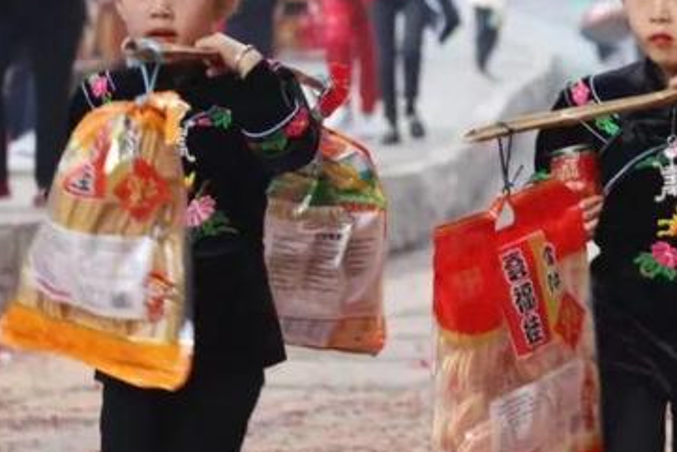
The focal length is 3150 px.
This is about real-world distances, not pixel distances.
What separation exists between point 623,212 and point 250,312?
0.68 m

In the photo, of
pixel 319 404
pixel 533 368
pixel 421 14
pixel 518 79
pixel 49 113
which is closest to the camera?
pixel 533 368

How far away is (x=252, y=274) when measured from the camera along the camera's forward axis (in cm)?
558

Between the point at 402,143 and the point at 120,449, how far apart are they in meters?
12.4

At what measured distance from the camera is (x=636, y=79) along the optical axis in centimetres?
546

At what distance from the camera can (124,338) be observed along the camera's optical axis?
210 inches

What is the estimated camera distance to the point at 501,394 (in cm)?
513

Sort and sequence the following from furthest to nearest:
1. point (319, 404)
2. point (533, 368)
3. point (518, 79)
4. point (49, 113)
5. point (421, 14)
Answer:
point (518, 79) → point (421, 14) → point (49, 113) → point (319, 404) → point (533, 368)

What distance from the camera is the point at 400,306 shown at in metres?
12.3

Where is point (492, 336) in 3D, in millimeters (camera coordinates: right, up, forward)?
(251, -181, 5141)

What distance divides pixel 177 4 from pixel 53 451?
3.20m

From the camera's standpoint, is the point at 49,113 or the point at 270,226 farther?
the point at 49,113

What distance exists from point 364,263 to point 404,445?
279 cm

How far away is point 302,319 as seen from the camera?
577 cm

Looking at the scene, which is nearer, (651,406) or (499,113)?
(651,406)

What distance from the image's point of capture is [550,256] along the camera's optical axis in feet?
17.1

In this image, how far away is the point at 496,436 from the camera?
512 centimetres

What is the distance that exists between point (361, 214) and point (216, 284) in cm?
38

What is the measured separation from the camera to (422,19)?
18.3m

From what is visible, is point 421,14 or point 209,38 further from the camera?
point 421,14

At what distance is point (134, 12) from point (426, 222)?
380 inches

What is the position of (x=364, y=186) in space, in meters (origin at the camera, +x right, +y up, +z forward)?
(0.05, 0.07, 5.81)

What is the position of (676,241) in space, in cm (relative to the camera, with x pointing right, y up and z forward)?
(58, -3, 538)
